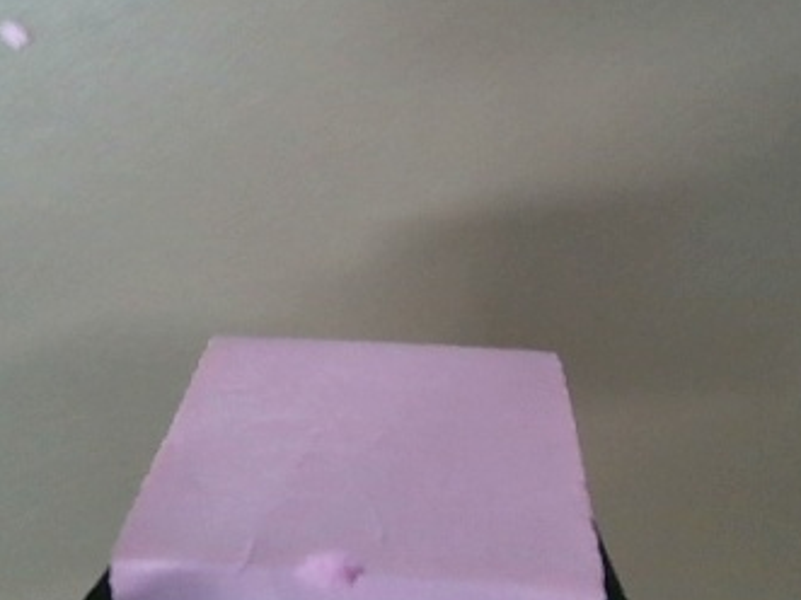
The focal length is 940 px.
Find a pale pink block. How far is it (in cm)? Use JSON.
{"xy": [359, 577], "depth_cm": 11.6}
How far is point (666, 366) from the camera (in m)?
0.297
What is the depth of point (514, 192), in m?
0.280
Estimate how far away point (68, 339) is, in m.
0.283
